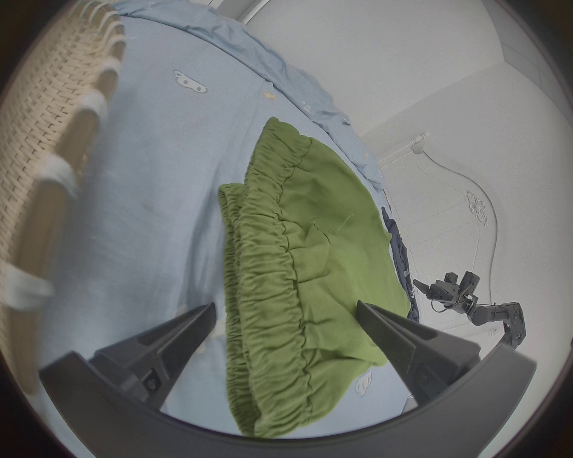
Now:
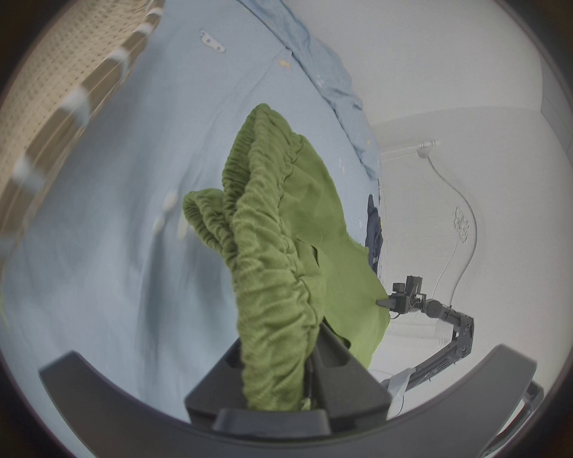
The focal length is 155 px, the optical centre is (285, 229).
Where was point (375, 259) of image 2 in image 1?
[406, 273]
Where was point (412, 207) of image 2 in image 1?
[424, 207]
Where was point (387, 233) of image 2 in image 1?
[408, 240]
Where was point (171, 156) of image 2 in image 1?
[162, 247]
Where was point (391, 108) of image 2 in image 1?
[373, 115]
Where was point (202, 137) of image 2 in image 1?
[201, 205]
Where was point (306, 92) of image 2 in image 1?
[299, 121]
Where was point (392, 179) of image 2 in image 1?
[396, 183]
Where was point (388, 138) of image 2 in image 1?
[379, 145]
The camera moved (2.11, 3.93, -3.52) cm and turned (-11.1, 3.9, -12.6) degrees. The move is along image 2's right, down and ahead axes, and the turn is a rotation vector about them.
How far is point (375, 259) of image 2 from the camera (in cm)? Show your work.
Match in image 1: (406, 273)
Lens distortion: too large to triangulate
Estimated depth ≈ 67.7 cm
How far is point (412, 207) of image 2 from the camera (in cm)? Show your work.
Match in image 1: (424, 207)
Lens distortion: too large to triangulate
Estimated depth ≈ 86.4 cm
